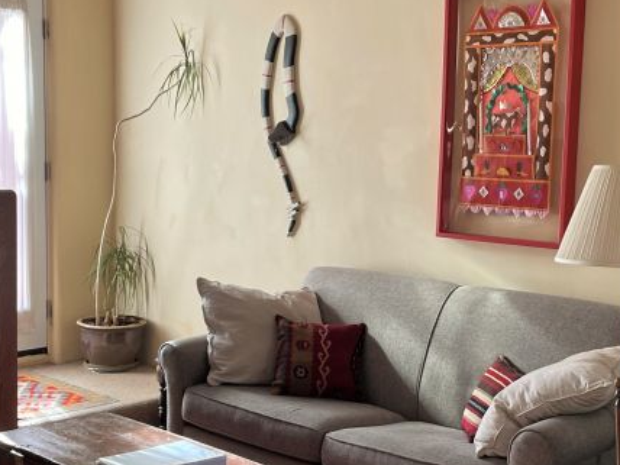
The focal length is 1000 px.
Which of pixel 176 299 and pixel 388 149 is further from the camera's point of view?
pixel 176 299

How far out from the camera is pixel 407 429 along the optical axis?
353 centimetres

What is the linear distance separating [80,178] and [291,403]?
2.77 m

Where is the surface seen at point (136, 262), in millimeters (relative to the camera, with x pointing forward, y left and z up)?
(5954, 1016, -180)

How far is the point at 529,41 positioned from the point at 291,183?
4.96ft

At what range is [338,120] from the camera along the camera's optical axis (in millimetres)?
4685

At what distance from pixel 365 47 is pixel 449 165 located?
2.43 feet

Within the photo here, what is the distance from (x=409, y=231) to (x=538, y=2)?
3.71 ft

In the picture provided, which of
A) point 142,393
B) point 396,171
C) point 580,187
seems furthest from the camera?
point 142,393

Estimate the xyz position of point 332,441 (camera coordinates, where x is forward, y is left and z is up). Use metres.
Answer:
(3.44, -0.08, -0.72)

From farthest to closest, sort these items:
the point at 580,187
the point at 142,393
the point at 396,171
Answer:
the point at 142,393 > the point at 396,171 > the point at 580,187

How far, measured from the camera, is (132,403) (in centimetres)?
503

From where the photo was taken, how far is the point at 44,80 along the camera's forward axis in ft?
19.2

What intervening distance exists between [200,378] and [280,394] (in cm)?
39

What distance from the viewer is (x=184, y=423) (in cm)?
404

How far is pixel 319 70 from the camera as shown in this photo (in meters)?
4.76

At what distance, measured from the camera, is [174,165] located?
224 inches

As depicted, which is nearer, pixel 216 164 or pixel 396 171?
pixel 396 171

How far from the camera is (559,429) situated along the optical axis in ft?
9.75

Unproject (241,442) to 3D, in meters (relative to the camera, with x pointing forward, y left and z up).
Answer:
(3.79, 0.26, -0.80)

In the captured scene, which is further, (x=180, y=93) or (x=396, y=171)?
(x=180, y=93)

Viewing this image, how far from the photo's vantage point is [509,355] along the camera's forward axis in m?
3.64

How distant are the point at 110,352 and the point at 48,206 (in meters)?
0.95
